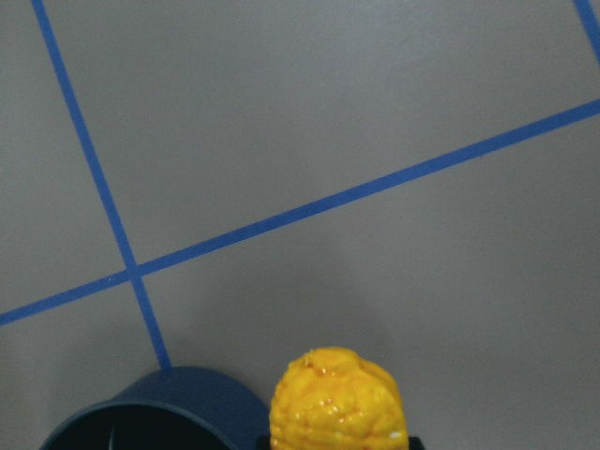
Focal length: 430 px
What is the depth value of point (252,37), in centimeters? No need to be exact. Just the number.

35

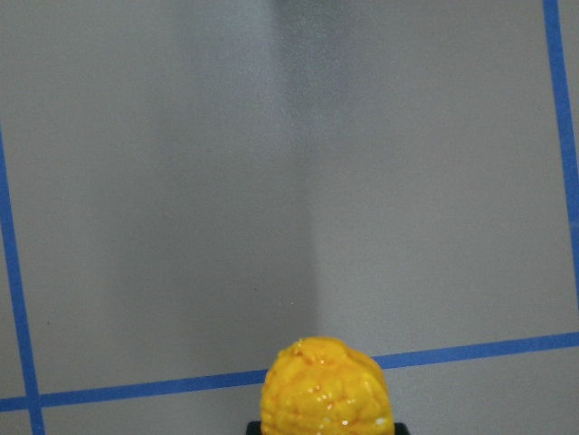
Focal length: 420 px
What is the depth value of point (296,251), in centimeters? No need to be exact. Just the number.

30

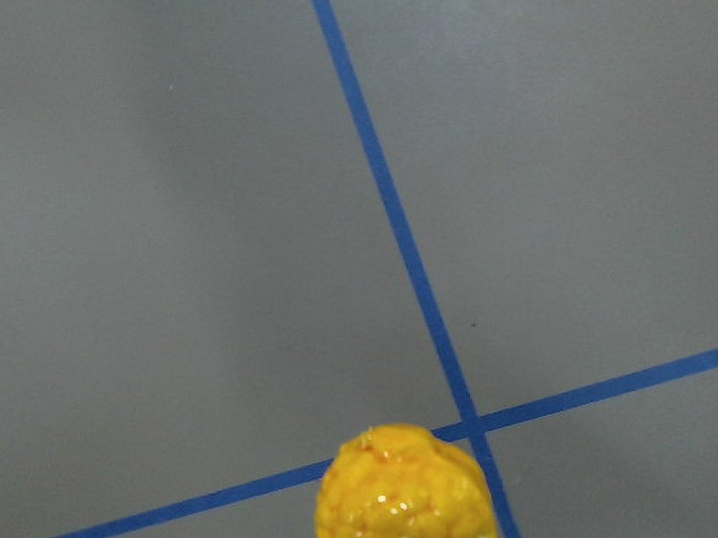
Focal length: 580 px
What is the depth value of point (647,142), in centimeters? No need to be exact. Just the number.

31

